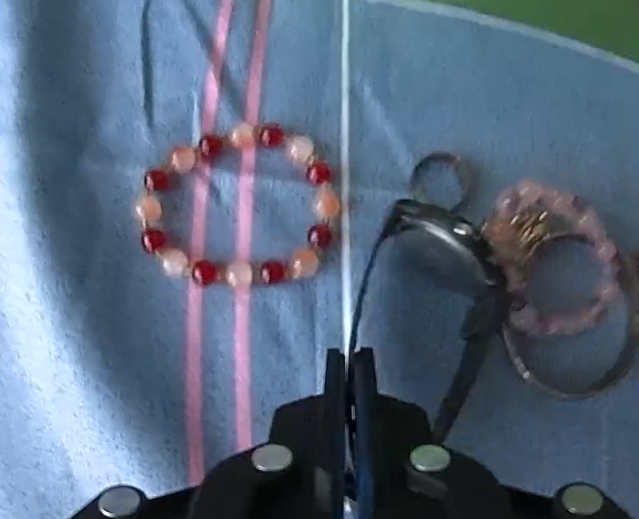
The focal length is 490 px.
> Estimate the true distance between point (28, 126) and point (51, 215). Roughly is fine.
35 mm
> Can you tell how far point (135, 267) is from the camera? Roughly is fine.
142 mm
> how much behind point (440, 454) is point (366, 329)
Roughly is fine.
68 mm
> Guess how far point (28, 126) is from the lens. Roughly is fine.
143 mm
> Could you estimate how far point (51, 215) is from the camera? Roughly is fine.
140 mm
